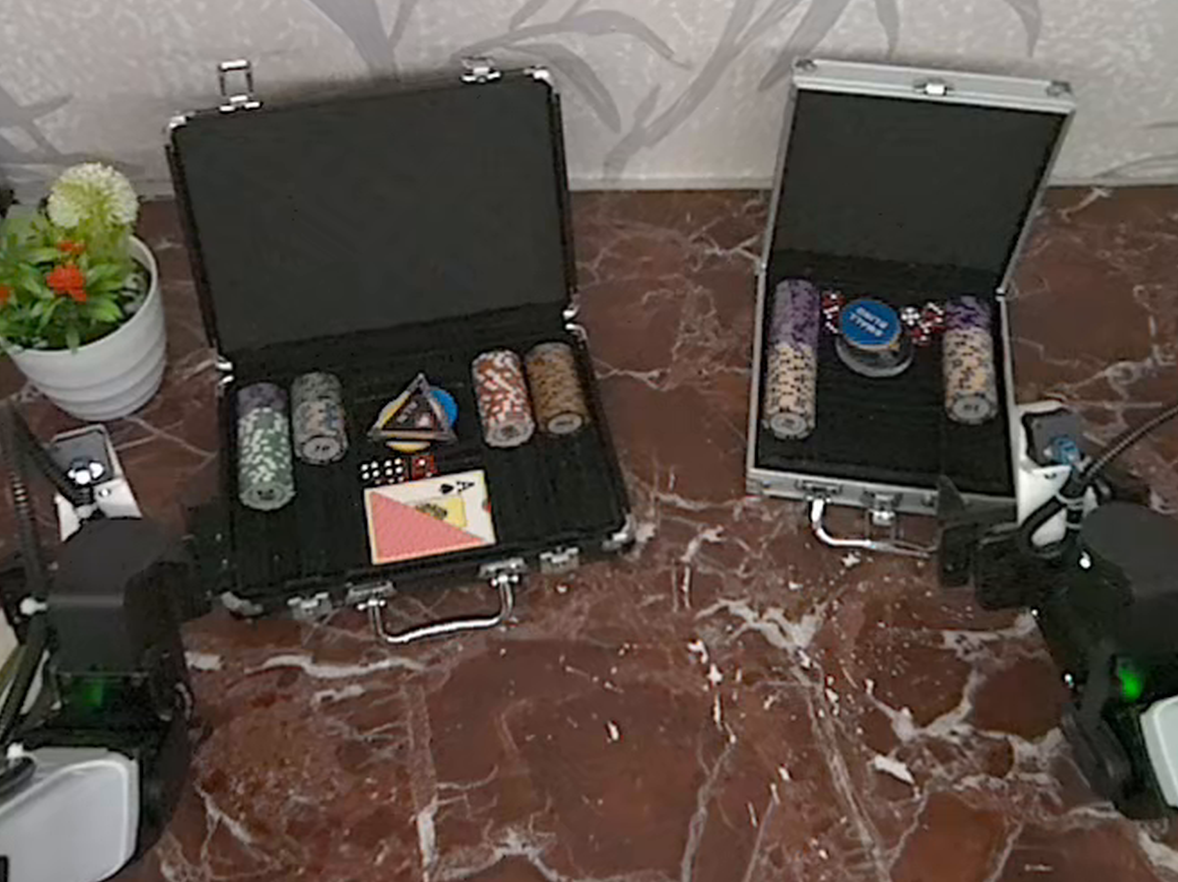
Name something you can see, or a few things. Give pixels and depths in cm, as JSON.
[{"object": "silver aluminium poker case", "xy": [899, 224], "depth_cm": 106.6}, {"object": "potted plant red flowers", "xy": [69, 276], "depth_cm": 96.3}]
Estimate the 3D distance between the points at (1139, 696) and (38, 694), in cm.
60.8
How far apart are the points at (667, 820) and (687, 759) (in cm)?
4.4
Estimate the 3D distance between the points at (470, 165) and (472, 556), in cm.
30.1
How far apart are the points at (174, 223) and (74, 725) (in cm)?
41.9
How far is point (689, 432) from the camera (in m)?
1.07
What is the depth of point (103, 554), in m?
0.70
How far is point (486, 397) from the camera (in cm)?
103.4
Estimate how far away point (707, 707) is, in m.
0.91
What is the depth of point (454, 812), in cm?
86.9
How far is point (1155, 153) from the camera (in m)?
1.26
